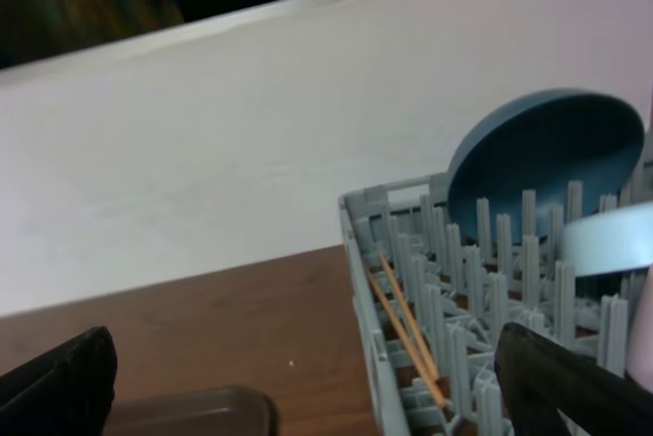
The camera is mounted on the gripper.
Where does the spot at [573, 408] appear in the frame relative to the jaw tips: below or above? below
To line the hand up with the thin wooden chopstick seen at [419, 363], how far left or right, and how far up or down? right 105 mm, then down 186 mm
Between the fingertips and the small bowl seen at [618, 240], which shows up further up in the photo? the small bowl seen at [618, 240]
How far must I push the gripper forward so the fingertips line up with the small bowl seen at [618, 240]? 205 mm
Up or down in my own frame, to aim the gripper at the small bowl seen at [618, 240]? down
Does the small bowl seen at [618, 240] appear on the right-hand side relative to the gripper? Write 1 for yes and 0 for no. 1
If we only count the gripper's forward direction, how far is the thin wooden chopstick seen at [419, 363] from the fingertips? 185 mm
